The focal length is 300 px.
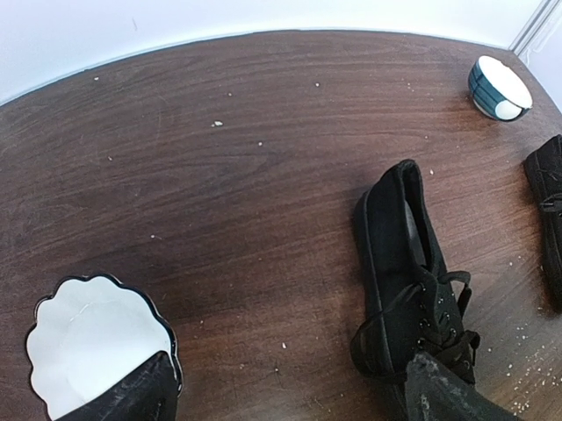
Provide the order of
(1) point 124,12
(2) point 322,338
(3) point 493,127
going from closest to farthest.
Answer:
(2) point 322,338 → (1) point 124,12 → (3) point 493,127

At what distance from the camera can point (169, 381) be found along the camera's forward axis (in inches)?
3.34

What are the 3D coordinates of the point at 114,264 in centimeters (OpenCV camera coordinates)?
(-16.2, 4.2, 24.0)

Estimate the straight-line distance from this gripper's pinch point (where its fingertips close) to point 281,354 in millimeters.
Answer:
149

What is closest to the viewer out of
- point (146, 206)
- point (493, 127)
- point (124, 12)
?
point (146, 206)

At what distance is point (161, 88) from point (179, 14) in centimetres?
13.4

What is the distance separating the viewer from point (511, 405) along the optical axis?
21.9 centimetres

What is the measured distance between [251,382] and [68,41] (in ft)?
1.651

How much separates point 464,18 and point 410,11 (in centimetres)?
15.4

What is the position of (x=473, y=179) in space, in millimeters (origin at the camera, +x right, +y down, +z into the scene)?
(236, -51, 325)

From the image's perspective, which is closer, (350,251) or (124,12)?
(350,251)

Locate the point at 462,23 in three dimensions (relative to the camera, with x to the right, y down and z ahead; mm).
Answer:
(373, -422, 463)

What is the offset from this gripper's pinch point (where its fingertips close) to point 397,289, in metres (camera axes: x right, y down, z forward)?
(0.084, 0.002, 0.123)

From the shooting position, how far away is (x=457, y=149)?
34.0 centimetres

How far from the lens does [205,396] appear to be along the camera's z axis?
208 mm

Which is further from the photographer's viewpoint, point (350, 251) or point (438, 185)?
point (438, 185)

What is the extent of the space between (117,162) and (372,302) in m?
0.291

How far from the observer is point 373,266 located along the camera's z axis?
239 mm

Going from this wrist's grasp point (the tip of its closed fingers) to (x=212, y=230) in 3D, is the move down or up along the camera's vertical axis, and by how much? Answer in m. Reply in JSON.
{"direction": "up", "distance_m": 0.043}

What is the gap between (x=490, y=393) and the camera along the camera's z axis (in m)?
0.225

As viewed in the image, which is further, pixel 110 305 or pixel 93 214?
pixel 93 214

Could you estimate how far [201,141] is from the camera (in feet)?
0.984

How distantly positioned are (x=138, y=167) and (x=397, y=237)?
10.25 inches

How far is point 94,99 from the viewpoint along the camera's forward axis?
0.312 meters

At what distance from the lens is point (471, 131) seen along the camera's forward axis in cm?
35.9

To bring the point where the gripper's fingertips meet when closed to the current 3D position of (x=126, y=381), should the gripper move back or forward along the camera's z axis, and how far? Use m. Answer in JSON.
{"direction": "back", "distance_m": 0.024}

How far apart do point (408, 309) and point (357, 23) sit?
0.473m
